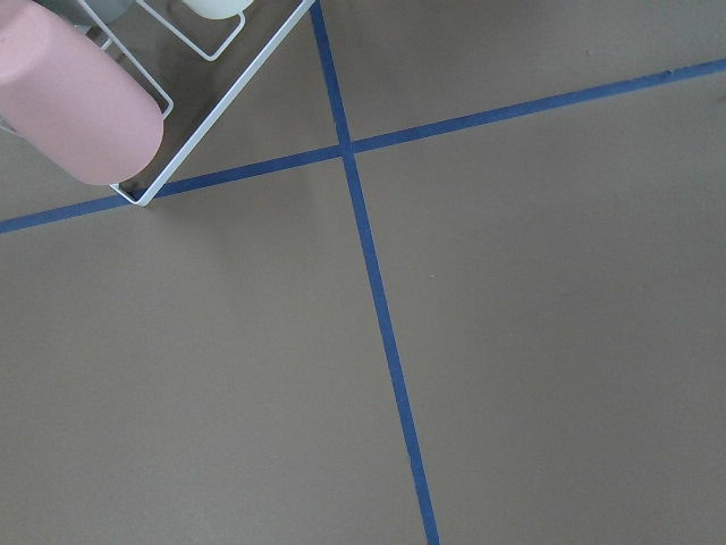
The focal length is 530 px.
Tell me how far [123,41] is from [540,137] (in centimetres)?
34.6

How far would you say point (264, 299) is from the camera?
0.426 meters

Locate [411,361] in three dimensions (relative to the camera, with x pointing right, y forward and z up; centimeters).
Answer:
(3.8, 42.3, -6.9)

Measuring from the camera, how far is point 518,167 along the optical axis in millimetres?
422

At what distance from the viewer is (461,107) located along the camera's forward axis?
1.388 feet

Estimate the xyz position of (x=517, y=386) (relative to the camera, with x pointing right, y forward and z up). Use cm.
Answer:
(12.3, 42.1, -8.9)

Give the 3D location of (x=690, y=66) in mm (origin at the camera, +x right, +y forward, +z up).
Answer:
(261, 419, 167)

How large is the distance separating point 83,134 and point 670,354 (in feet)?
1.475

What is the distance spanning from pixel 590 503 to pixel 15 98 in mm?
478

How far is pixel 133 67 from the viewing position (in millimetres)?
423

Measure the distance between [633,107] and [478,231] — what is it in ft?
0.519

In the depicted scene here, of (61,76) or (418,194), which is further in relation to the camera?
(418,194)

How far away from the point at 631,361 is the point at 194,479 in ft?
1.190

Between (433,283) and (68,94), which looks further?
(433,283)

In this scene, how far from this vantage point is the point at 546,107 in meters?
0.422

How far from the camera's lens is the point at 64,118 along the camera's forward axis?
0.987ft

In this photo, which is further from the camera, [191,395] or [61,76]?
[191,395]

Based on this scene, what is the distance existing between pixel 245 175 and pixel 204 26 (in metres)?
0.124

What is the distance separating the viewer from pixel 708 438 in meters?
0.418

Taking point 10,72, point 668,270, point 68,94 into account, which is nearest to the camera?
point 10,72

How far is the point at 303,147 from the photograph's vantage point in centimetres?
42.6

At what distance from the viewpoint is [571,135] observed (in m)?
0.421

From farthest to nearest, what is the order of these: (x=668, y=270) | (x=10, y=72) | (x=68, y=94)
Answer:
(x=668, y=270) → (x=68, y=94) → (x=10, y=72)
